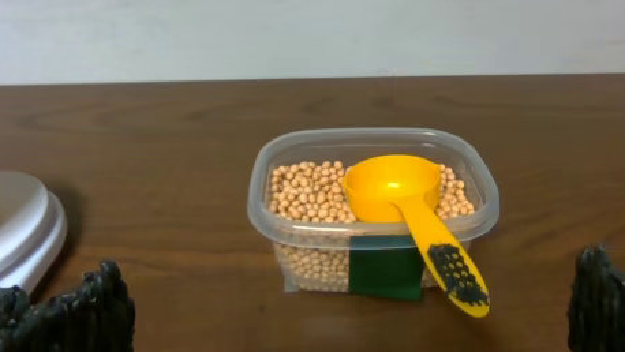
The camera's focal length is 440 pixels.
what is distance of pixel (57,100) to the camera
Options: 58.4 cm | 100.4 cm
58.4 cm
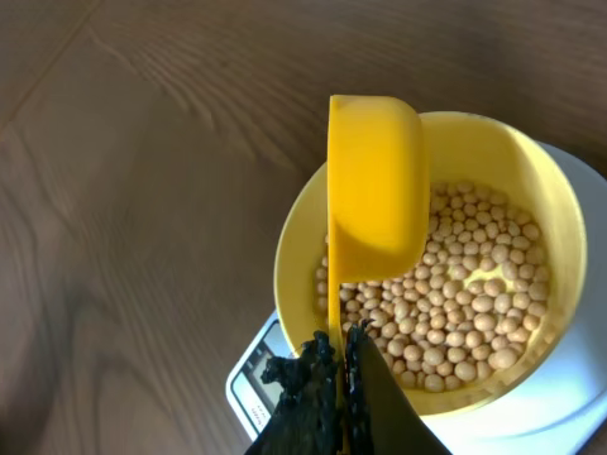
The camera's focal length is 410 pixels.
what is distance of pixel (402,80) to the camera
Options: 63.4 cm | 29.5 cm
29.5 cm
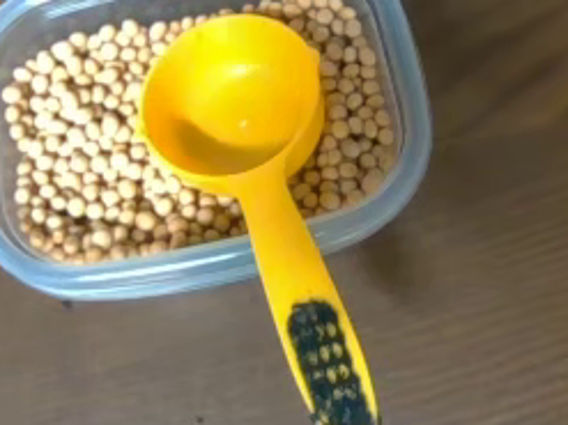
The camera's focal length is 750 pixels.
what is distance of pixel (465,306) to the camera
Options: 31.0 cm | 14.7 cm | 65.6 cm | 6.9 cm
31.0 cm
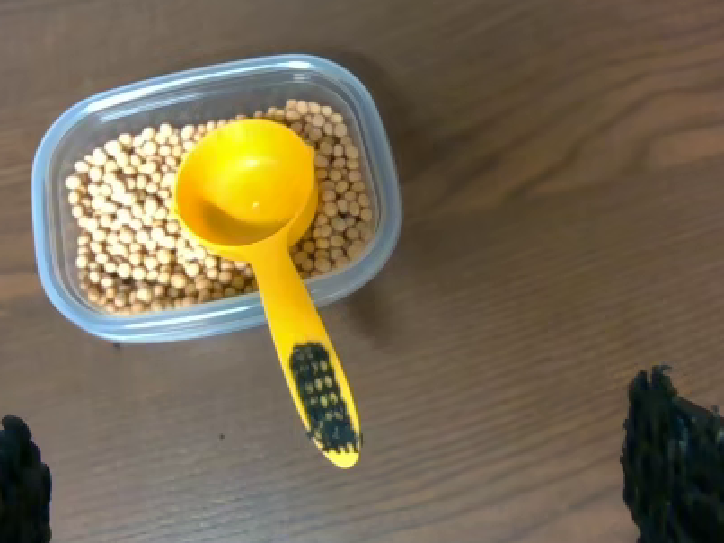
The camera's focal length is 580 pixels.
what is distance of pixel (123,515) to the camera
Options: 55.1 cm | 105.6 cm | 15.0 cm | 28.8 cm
28.8 cm
